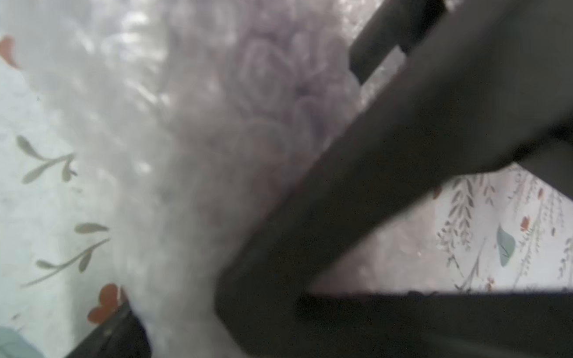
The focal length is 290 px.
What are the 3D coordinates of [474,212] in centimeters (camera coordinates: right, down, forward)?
(11.4, 1.8, 18.6)

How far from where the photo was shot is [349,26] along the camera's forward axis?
11.7cm

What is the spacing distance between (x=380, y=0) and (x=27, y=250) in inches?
5.98

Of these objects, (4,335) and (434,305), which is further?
(4,335)

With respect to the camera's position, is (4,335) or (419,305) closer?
(419,305)

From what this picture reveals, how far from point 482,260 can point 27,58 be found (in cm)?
24.7

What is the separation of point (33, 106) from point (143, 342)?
0.07 meters

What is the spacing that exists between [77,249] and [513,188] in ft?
0.79

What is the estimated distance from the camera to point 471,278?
0.20 m

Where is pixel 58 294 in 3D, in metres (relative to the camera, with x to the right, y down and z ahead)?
(-0.071, 0.033, 0.093)

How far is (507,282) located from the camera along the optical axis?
22.3cm

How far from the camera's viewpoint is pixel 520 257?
0.737 ft

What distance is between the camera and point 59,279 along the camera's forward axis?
0.09 metres

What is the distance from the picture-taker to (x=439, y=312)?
2.17 inches

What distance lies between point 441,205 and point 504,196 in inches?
2.43

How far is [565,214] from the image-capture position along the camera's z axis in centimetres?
24.5

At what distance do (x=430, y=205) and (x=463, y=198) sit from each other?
2.9 cm

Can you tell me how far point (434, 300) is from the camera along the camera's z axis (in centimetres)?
5.7

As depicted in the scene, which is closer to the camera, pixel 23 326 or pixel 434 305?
pixel 434 305

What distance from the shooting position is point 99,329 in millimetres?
79

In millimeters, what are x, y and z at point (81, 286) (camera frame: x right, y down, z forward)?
(-65, 31, 95)
